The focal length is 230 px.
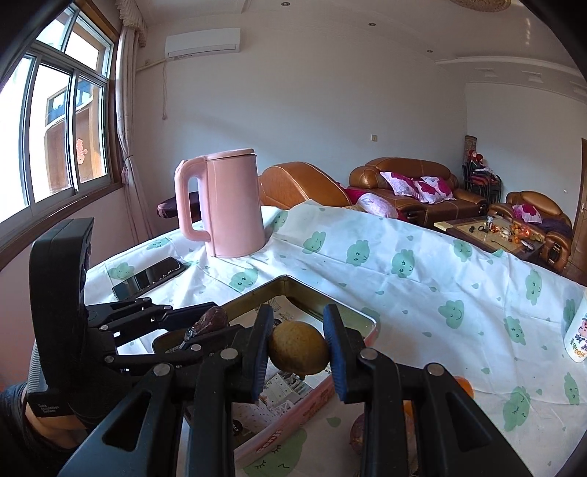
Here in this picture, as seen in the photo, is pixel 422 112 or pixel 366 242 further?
pixel 422 112

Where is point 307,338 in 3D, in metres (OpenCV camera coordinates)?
(0.005, 0.037, 0.092)

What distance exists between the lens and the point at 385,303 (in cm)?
30.5

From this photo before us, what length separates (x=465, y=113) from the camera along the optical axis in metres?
2.87

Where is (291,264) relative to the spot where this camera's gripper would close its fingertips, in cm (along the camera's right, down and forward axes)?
(-1.0, -1.5, 26.9)

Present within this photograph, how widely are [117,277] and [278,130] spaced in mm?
2324

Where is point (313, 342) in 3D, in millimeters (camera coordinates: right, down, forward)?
(7, 39, 92)

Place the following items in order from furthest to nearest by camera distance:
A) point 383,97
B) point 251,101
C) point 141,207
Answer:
point 383,97
point 251,101
point 141,207

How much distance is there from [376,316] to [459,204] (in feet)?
9.88

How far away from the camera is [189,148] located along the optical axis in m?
1.97

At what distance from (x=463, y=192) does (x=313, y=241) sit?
343.5 centimetres

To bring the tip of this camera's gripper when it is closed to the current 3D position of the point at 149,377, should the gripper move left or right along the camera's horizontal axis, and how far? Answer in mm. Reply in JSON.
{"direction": "left", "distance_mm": 52}

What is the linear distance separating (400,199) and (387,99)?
164.1 cm

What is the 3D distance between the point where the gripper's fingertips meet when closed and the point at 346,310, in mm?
131

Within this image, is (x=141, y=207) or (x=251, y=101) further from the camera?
(x=251, y=101)

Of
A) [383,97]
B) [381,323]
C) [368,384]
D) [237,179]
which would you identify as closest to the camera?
[368,384]

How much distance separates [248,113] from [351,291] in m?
2.37

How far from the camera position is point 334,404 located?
177 millimetres

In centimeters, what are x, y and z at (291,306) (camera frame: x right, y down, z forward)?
(-0.7, 7.6, 30.9)

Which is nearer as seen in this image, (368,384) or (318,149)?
(368,384)

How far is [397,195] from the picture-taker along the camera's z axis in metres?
2.18

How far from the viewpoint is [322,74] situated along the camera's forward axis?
205.2 cm

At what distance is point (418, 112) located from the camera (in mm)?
2608

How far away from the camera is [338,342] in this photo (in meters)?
0.09

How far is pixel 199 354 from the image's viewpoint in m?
0.12

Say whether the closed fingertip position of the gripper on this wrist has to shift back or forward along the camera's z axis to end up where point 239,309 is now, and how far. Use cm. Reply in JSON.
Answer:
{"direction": "forward", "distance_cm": 14.0}

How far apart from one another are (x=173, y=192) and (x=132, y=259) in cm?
205.0
